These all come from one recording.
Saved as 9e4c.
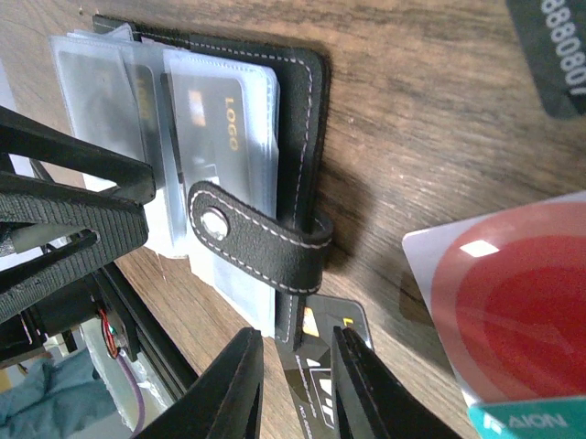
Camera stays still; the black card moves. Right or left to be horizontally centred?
left
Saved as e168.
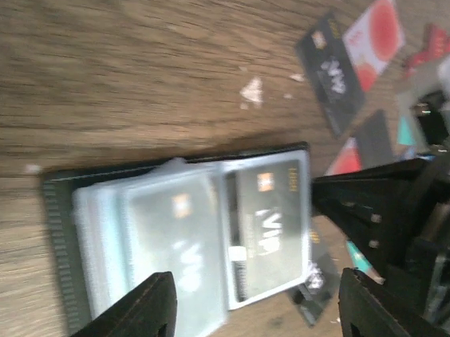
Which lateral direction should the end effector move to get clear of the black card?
left
